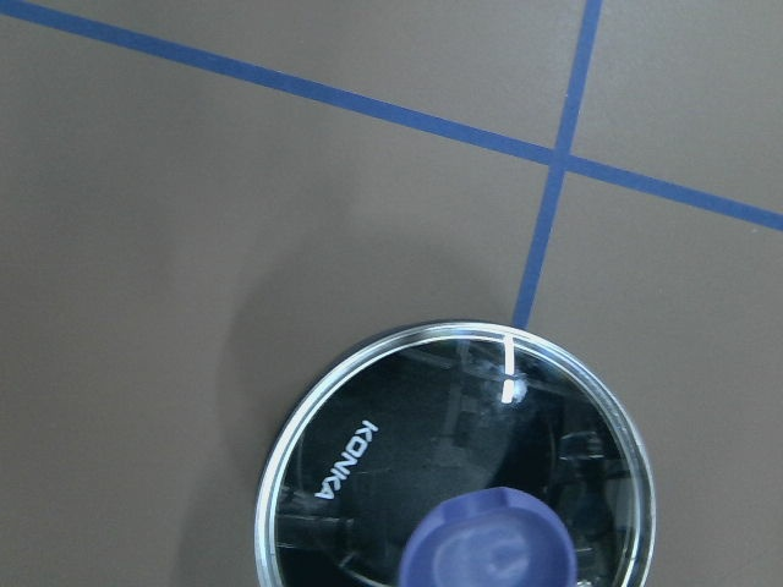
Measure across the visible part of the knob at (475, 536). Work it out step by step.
Real size: about 5.7 cm
Edge pixels: (411, 536), (570, 536)
Apparent size = 570 - 411 = 159 px
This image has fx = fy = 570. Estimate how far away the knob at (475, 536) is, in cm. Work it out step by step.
Depth = focal length * real size / apparent size = 570 * 5.7 / 159 = 20.4 cm
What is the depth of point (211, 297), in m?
0.32
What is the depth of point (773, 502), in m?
0.36
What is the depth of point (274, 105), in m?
0.33
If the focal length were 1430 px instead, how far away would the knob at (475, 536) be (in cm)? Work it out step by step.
Depth = focal length * real size / apparent size = 1430 * 5.7 / 159 = 51.3 cm
